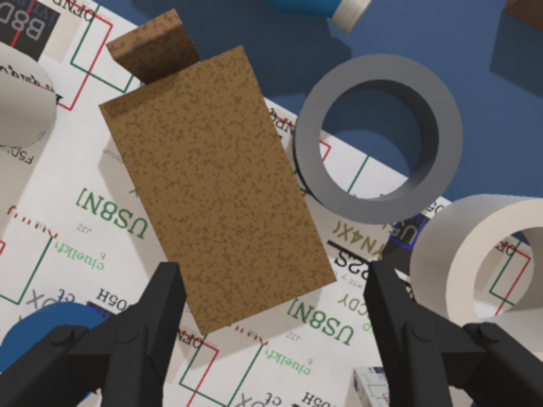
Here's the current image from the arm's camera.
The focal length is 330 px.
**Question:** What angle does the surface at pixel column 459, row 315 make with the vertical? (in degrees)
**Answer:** 90 degrees.

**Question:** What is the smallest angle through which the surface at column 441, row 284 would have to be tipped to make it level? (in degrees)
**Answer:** 88 degrees.

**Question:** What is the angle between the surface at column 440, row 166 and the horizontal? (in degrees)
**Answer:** 0 degrees.

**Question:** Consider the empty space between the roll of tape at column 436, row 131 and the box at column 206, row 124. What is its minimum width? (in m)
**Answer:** 0.005 metres.

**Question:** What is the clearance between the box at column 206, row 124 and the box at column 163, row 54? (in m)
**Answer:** 0.009 metres.

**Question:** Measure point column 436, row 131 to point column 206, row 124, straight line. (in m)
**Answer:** 0.145 metres.

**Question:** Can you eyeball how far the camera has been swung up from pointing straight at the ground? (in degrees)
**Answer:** 5 degrees.

